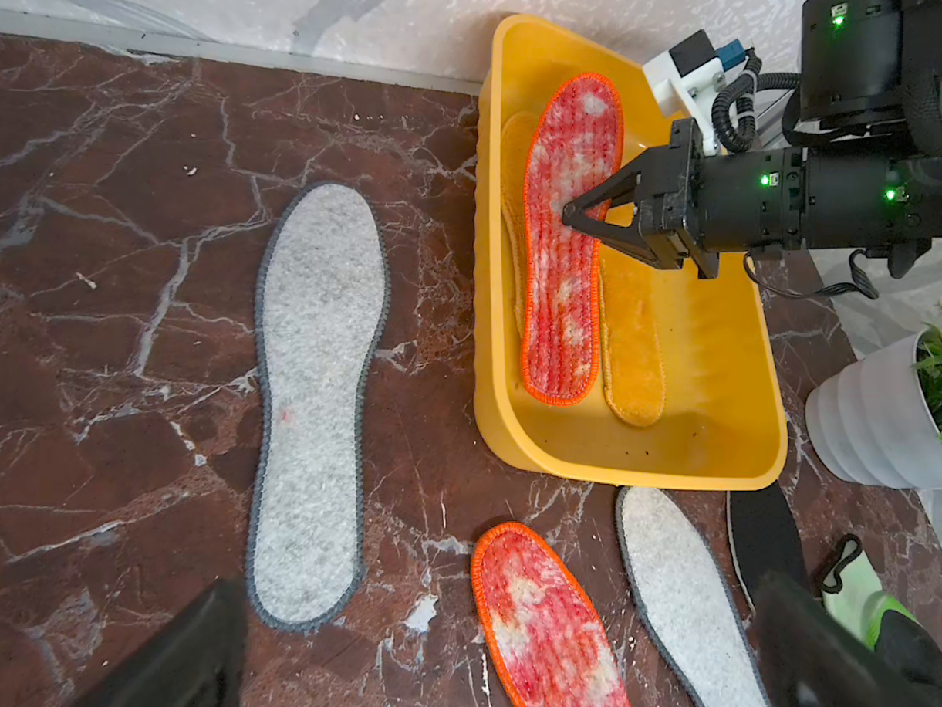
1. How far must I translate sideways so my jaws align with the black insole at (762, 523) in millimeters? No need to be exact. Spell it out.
Right: two hundred seventeen millimetres.
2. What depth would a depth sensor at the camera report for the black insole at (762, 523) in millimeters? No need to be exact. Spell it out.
Four hundred thirty-seven millimetres.
